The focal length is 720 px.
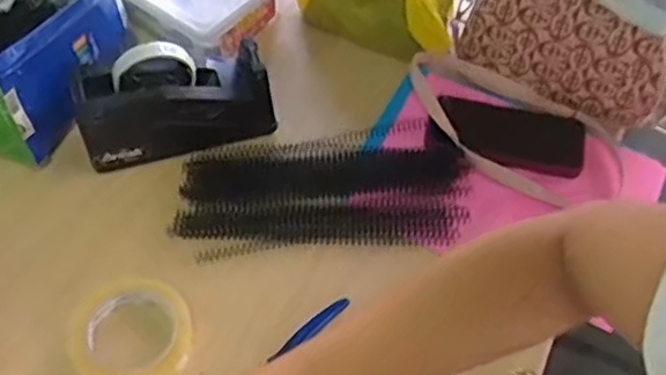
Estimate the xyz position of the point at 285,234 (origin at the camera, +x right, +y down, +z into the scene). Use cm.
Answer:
(-4.9, 4.7, 73.4)

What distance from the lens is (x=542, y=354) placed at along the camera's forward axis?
436mm

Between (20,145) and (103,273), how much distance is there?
0.176 m

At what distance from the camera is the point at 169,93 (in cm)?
72.5

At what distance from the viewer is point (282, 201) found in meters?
0.774

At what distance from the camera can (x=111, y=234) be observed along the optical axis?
28.02 inches

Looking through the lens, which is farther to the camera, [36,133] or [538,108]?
[538,108]

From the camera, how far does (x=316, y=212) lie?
0.745 m

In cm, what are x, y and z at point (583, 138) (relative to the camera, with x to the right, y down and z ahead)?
(28.4, -5.6, 83.6)

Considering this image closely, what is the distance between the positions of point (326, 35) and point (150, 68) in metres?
0.261

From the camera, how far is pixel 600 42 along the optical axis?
780 millimetres

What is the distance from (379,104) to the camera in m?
0.936

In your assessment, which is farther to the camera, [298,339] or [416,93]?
[416,93]

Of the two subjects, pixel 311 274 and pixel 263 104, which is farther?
pixel 263 104

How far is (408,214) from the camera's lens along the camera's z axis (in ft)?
2.488

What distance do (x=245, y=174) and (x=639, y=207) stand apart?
17.94 inches

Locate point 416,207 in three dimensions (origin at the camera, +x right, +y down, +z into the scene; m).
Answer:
(0.088, 0.021, 0.766)

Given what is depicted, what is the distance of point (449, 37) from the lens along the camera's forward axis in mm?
850

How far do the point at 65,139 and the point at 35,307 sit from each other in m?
0.193

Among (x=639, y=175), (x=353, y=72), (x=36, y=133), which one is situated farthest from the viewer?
(x=353, y=72)

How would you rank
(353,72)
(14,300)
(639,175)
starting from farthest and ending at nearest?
1. (353,72)
2. (639,175)
3. (14,300)

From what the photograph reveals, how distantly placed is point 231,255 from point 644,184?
18.32 inches

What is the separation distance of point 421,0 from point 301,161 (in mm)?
233
